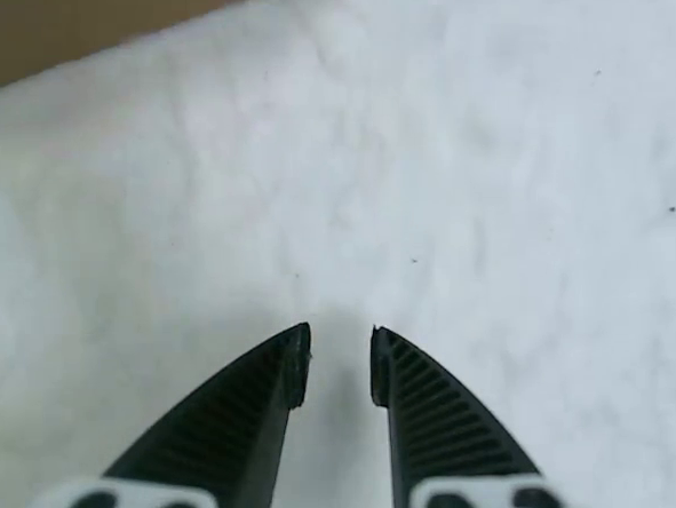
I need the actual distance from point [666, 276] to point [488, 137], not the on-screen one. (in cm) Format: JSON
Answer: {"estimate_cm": 5.8}
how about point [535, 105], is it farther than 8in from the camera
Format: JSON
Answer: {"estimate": false}
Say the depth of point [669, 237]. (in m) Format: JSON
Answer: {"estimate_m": 0.133}
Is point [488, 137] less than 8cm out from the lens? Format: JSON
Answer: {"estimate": false}
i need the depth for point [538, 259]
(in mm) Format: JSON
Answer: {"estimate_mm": 136}
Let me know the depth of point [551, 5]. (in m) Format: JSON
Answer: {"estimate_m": 0.147}
